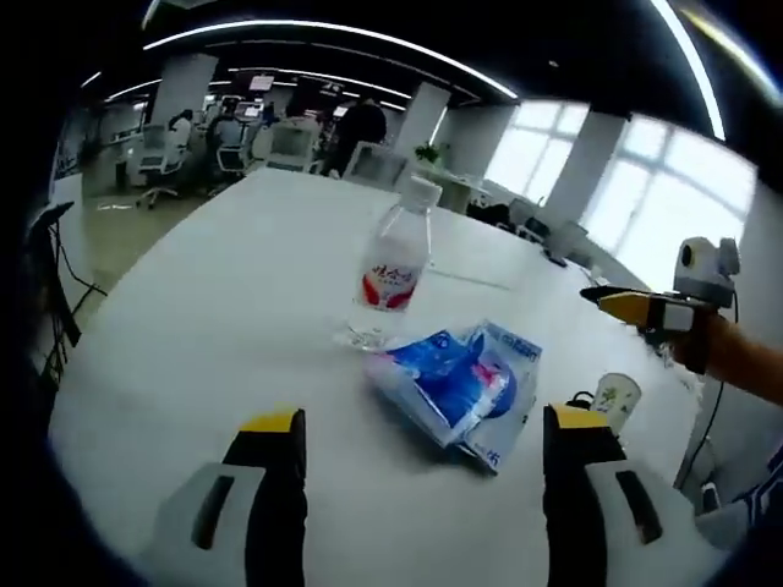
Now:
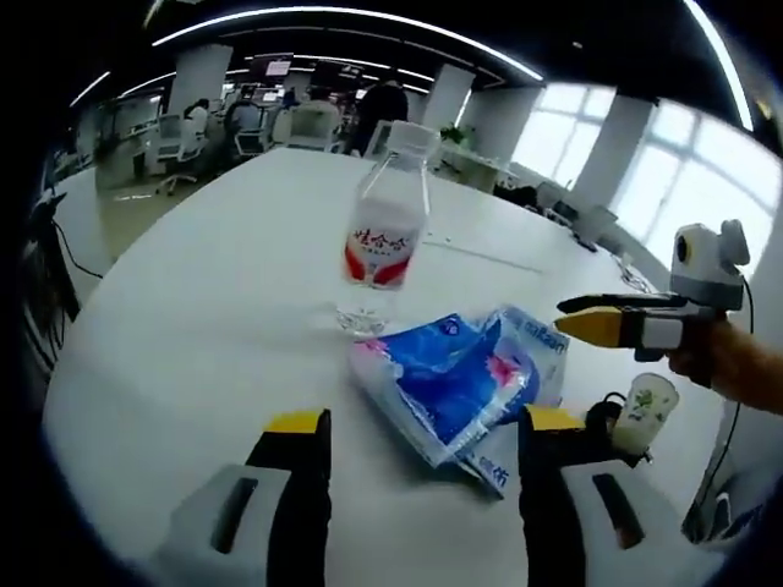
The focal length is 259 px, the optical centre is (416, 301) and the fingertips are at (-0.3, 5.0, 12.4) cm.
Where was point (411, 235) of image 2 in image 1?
[417, 269]
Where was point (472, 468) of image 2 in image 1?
[470, 450]
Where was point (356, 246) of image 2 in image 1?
[374, 278]
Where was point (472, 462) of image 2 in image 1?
[469, 446]
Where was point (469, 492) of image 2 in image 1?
[467, 470]
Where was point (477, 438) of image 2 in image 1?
[472, 427]
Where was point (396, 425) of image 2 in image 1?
[413, 417]
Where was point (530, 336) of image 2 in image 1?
[507, 347]
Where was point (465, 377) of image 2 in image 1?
[457, 380]
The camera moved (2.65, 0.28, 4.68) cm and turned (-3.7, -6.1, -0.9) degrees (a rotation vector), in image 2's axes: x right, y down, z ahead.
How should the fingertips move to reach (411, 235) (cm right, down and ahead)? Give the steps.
In image 1: (417, 269)
Lens distortion: small
With the camera's turn undone = (417, 269) rotated by (3.7, 6.1, 0.9) degrees = (445, 252)
Disparity in x = 445 - 411 = 34 px
Pixels from centre = 445 - 416 = 29 px
Depth = (focal length * move right - pixels from centre * move ahead) / disparity = (259 * 2.65 - 29 * 4.68) / 34 = (686.35 - 135.72) / 34 = 550.63 / 34 = 16.2 cm
Right of the camera = (x - centre x) * depth / focal length = (411 - 416) * 16.2 / 259 = -0.3 cm
Down from the camera = (y - centre y) * depth / focal length = (235 - 301) * 16.2 / 259 = -4.1 cm
From the fingertips = (right, down, depth) - fingertips = (-0.3, -4.1, 16.2) - (-0.3, 5.0, 12.4) = (0.0, -9.1, 3.8) cm
Between the fingers? no
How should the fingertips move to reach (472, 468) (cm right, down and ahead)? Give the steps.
In image 1: (470, 450)
Lens distortion: too large to triangulate
Depth by eye ≈ 14.4 cm
Right of the camera ≈ 3.8 cm
Down from the camera ≈ 11.2 cm
From the fingertips = (right, down, depth) - fingertips = (3.8, 11.2, 14.4) - (-0.3, 5.0, 12.4) = (4.1, 6.2, 2.0) cm
Between the fingers? no
